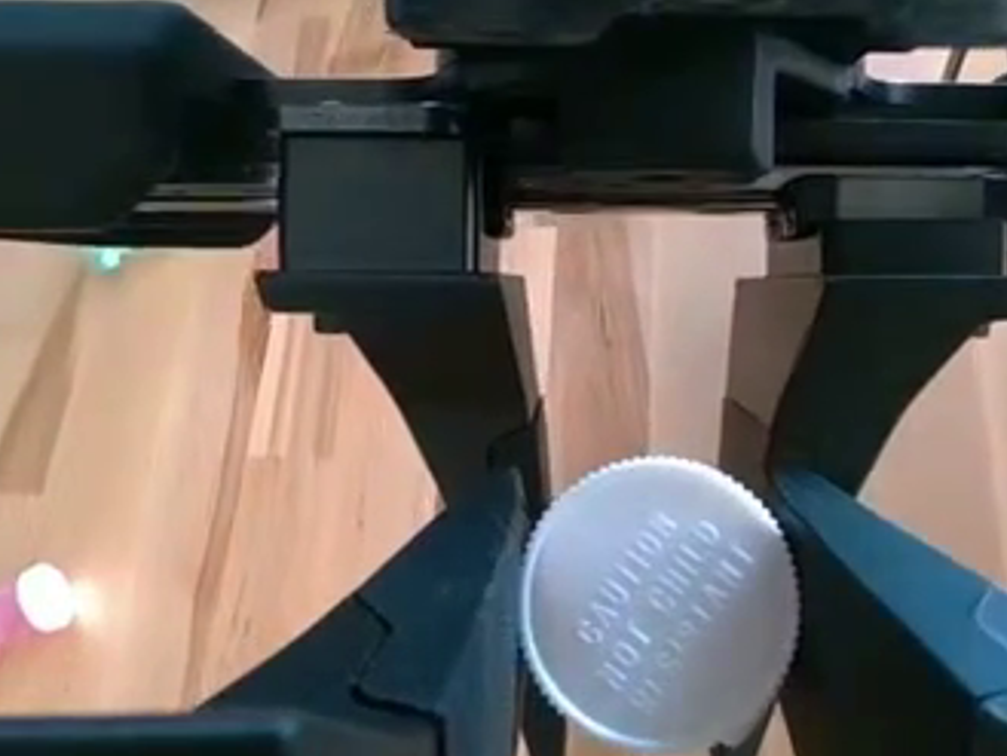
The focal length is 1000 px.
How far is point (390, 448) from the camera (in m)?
0.423
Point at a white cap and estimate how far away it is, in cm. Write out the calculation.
Location: (662, 598)
Edge pixels: (659, 457), (659, 751)
Size in the image = 751 − 457 = 294 px
Real size ≈ 2.6 cm
Depth = focal length × real size / size in the image = 1000 × 2.6 / 294 = 8.8 cm
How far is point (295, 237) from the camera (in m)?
0.117
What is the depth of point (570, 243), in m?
0.453
